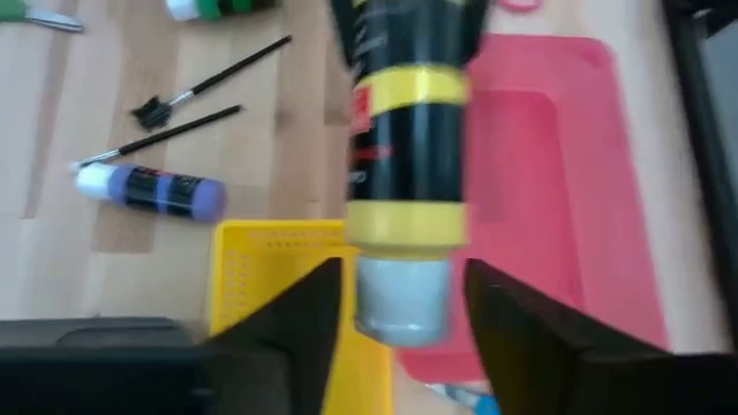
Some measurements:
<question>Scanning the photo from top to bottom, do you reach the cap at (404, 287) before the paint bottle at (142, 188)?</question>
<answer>No.</answer>
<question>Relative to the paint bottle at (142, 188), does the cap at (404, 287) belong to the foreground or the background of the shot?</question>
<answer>The foreground.</answer>
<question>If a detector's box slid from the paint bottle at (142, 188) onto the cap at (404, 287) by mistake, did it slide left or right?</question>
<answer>Right.</answer>
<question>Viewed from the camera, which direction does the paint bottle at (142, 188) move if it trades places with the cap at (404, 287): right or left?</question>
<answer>Right.</answer>
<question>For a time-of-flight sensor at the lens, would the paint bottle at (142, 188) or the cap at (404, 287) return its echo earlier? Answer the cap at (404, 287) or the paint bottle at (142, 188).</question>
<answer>The cap.</answer>
